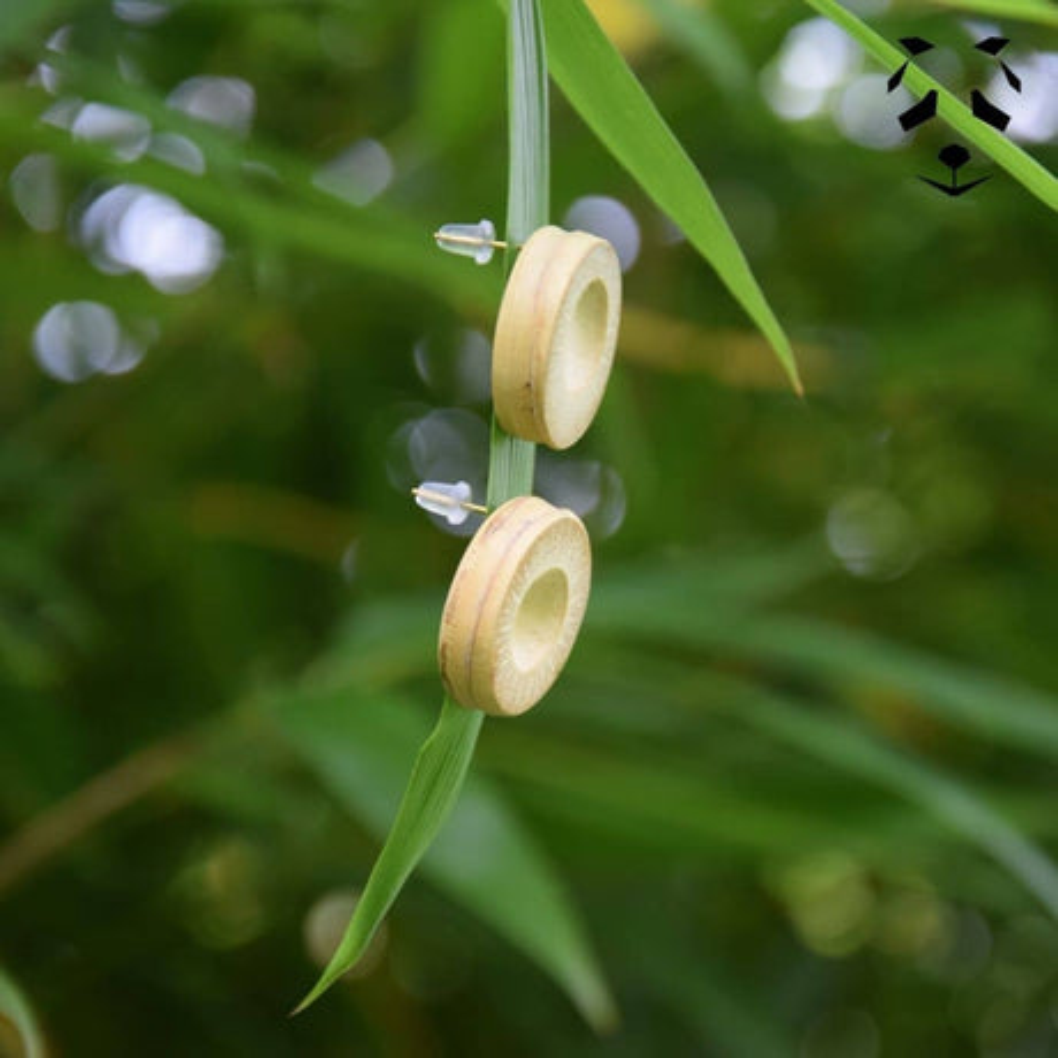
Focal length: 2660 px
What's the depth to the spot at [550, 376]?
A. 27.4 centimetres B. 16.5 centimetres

B.

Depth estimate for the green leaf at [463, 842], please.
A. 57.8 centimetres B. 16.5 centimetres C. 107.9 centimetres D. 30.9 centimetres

D.

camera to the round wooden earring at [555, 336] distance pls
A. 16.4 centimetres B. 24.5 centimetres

A.

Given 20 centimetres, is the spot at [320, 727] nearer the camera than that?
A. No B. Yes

A.

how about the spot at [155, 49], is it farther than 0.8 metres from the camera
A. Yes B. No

B.

